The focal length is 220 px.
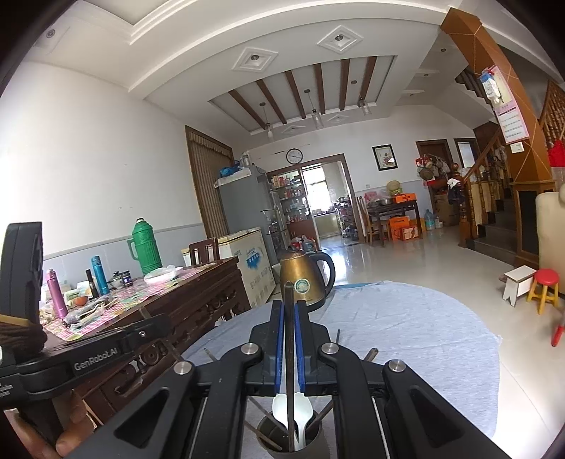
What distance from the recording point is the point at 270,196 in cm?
382.0

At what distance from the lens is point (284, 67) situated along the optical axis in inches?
74.83

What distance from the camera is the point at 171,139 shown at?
7.118 feet

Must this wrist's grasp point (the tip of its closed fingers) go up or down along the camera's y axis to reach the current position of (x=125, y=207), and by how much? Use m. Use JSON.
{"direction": "up", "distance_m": 0.392}

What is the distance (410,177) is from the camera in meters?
4.128

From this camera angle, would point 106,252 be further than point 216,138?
No

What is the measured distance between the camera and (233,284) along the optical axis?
1075 mm

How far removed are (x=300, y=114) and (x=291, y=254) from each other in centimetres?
379.2

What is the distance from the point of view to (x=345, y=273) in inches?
113.78

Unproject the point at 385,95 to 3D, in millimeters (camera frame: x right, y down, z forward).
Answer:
(1820, -2812, 2917)

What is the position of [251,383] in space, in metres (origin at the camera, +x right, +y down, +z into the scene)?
(-0.012, 0.047, 0.065)

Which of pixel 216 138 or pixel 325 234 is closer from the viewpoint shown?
pixel 216 138

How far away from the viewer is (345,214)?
15.836 feet

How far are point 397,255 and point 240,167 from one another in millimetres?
2743

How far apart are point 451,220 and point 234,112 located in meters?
4.708

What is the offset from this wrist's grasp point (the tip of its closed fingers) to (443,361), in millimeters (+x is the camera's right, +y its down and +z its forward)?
(314, 188, 174)

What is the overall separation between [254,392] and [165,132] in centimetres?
285.5

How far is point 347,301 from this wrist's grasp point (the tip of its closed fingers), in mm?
655

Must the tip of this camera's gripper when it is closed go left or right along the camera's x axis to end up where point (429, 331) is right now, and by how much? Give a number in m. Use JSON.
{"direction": "right", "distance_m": 0.347}

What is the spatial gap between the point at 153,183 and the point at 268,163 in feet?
10.849

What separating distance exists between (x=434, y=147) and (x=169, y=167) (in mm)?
5354

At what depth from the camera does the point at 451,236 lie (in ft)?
10.116

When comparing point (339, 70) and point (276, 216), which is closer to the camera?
point (339, 70)

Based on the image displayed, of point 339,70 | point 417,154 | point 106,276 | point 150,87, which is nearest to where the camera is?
point 106,276

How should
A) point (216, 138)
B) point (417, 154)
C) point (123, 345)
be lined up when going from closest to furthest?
1. point (123, 345)
2. point (216, 138)
3. point (417, 154)

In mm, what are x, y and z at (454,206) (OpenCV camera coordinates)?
(3572, -909, 3506)

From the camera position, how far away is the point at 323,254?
795 mm
